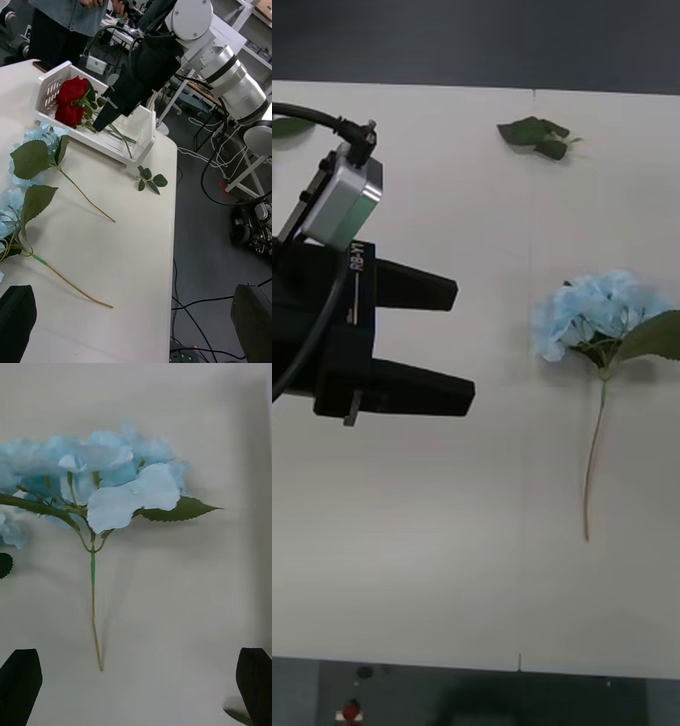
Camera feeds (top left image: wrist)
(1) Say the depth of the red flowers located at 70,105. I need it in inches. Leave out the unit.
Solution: 26.1
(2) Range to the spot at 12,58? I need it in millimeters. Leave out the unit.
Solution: 1994
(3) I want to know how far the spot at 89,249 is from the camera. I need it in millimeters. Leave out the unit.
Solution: 459
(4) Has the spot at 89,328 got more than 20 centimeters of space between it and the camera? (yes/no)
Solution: Yes
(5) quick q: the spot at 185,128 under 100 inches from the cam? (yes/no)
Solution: No
